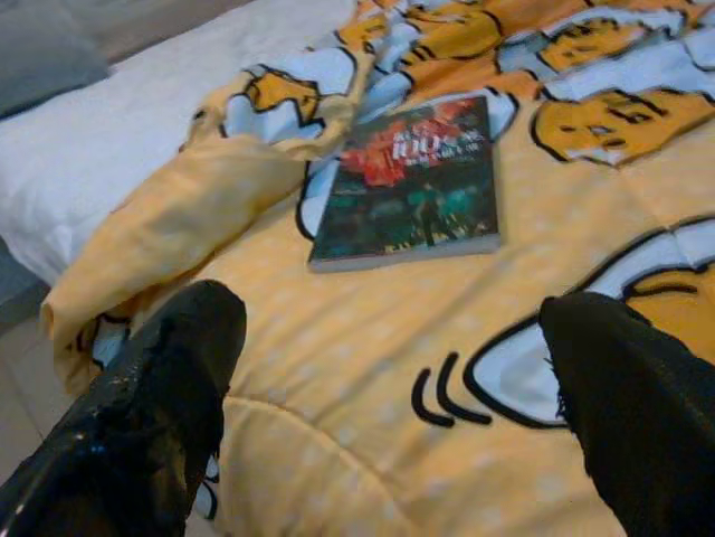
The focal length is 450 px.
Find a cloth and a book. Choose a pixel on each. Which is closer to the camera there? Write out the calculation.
Cloth: pixel (403, 379), depth ≈ 25.2 cm
Book: pixel (413, 195), depth ≈ 35.7 cm
Depths: 25.2 < 35.7
Closer to the camera: cloth
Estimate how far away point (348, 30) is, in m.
0.649
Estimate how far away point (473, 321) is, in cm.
25.7
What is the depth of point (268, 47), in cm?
92.5
